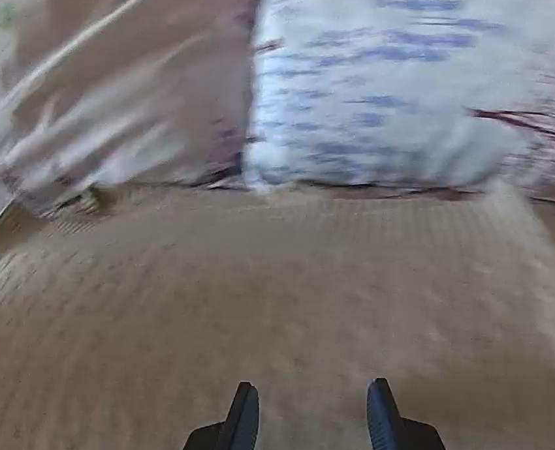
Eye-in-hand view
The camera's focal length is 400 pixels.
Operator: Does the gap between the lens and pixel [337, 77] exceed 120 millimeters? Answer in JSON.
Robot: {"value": true}
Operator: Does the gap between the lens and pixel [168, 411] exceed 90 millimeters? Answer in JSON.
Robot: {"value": true}
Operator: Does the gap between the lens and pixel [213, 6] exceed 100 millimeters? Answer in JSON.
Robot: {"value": true}
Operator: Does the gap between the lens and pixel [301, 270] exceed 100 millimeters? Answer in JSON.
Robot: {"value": true}
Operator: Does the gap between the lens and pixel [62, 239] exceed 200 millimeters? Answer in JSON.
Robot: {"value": true}
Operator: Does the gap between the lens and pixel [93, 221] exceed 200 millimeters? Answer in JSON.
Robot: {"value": true}
